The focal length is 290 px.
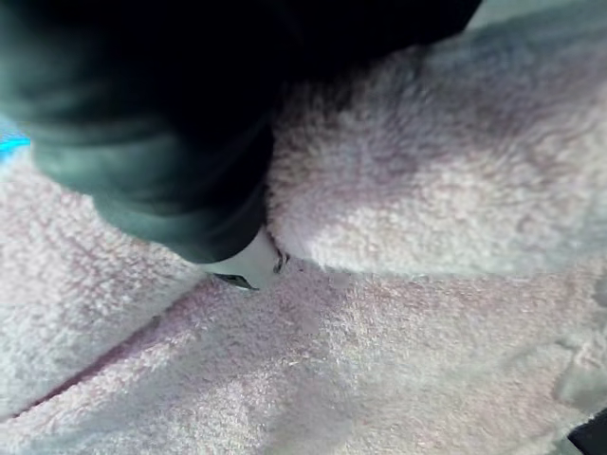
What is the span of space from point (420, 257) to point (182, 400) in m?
0.107

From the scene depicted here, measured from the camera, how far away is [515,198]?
82 mm

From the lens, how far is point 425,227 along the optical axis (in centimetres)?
9.1

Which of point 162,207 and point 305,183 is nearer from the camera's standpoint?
point 162,207

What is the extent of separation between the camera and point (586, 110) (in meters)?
0.074

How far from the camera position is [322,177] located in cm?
9.5

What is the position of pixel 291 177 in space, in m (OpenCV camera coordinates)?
(-0.001, -0.020, 0.095)

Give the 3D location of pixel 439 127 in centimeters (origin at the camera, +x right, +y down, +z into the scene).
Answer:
(4.2, -3.2, 8.4)

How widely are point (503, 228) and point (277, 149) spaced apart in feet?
0.237

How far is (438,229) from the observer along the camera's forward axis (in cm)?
9.0

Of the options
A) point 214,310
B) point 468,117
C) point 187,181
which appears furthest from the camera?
point 214,310

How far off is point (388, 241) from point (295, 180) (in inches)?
1.43

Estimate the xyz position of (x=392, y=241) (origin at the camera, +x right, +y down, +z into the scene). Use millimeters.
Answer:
(32, 1, 94)

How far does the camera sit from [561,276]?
134mm

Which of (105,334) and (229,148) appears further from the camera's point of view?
(105,334)

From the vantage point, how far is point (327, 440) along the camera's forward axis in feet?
0.503

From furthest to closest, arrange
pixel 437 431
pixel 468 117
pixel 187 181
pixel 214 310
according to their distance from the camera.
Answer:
pixel 437 431, pixel 214 310, pixel 468 117, pixel 187 181

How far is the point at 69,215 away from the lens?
3.44 inches

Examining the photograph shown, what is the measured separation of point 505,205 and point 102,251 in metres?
0.118

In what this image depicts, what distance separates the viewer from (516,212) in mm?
83

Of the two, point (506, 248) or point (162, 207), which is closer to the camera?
point (162, 207)

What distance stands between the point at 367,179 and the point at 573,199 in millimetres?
56

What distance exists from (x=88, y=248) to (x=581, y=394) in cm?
26.3
